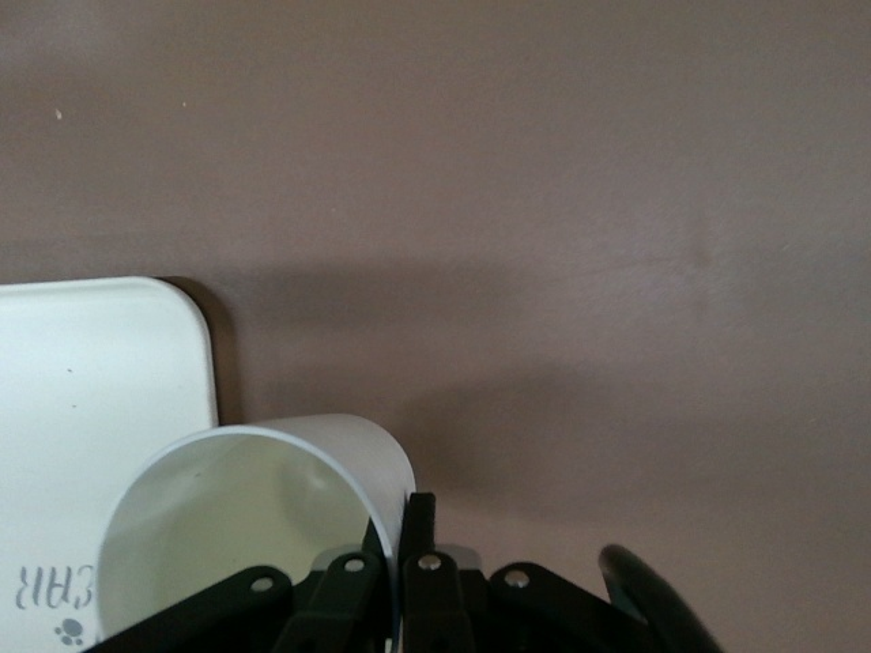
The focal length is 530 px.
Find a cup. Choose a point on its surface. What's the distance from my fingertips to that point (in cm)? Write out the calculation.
Where the fingertips would meet: at (404, 520), depth ≈ 16.4 cm
Cup: at (276, 493), depth ≈ 20.1 cm
Forward = object depth − fingertip depth = 20.1 − 16.4 = 3.7 cm
Right of the fingertips ≈ -5.1 cm
Down from the fingertips ≈ 0.3 cm
Distance = √(forward² + right² + down²) = √(3.7² + (-5.1)² + 0.3²) = 6.3 cm
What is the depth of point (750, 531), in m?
0.24
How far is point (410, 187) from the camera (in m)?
0.24
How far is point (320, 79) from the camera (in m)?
0.24
